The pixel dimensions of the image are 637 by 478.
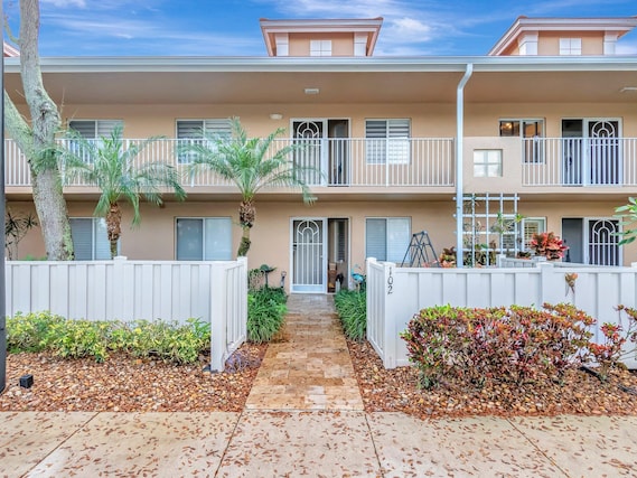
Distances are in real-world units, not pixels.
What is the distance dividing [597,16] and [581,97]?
797 cm

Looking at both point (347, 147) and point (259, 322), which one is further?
point (347, 147)

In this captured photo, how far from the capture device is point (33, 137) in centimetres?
658

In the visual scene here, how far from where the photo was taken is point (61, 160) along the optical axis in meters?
6.60

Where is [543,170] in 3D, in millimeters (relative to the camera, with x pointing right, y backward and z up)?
(5694, -9726, 1731)

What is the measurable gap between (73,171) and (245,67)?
13.7 feet

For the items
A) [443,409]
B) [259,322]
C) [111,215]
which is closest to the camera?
[443,409]

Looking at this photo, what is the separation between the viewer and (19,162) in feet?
29.3

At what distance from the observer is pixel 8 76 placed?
871 cm

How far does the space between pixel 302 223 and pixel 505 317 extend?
7.08 meters

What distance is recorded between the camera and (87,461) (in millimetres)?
2846

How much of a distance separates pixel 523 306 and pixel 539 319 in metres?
0.86

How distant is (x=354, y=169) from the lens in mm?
10092

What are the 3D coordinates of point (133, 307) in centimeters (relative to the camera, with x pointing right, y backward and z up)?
(-250, -512, -92)

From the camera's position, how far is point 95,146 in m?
8.08

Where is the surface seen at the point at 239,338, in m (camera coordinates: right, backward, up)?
(-1.15, -5.49, -1.44)

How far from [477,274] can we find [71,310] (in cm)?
541

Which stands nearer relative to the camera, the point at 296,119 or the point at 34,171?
the point at 34,171

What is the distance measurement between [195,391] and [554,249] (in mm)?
7440

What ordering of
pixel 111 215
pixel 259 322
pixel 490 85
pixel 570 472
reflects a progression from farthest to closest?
pixel 490 85, pixel 111 215, pixel 259 322, pixel 570 472

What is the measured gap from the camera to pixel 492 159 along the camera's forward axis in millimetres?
8891

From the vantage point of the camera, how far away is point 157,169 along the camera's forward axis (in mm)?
8187

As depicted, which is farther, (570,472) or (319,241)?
(319,241)
